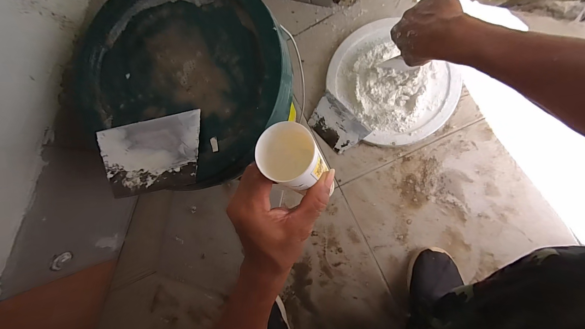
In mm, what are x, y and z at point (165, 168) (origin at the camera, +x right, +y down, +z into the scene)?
(-166, 6, 321)

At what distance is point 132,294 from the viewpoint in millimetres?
766

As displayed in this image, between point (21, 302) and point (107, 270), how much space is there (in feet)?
0.635

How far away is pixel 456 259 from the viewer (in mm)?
574

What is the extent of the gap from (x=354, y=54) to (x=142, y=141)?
51.9cm

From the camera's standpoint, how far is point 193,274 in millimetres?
668

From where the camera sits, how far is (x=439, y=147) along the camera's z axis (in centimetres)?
59.0

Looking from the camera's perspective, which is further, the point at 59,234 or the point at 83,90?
the point at 59,234

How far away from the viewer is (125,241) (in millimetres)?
723

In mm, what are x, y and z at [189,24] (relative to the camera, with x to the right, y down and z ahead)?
(-144, -197, 345)

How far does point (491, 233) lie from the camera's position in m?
0.566

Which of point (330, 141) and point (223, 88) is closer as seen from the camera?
point (223, 88)

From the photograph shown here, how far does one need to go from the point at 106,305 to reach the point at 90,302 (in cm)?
5.9

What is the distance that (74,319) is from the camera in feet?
2.127

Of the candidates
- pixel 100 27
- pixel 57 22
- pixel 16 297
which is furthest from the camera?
pixel 16 297

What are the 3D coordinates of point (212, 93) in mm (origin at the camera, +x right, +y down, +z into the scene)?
(-108, -96, 333)

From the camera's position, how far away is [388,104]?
23.32 inches

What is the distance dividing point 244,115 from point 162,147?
4.56 inches

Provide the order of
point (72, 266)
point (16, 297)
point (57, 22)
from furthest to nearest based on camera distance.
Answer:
point (72, 266)
point (16, 297)
point (57, 22)

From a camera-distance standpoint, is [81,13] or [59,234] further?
[59,234]

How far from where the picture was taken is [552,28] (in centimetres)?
56.7

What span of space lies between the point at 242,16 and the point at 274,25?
0.175 ft

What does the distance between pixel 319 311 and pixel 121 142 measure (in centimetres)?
57.8
